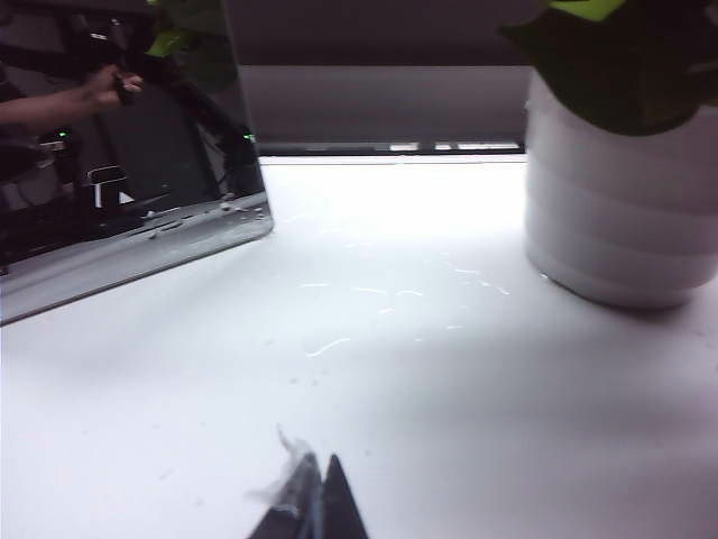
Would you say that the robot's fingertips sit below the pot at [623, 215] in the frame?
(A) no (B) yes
(B)

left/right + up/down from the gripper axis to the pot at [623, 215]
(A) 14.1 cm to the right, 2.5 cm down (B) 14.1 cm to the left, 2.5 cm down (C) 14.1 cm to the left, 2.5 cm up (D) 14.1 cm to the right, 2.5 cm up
(A)

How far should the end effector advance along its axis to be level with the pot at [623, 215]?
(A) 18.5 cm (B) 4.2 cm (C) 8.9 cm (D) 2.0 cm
(A)

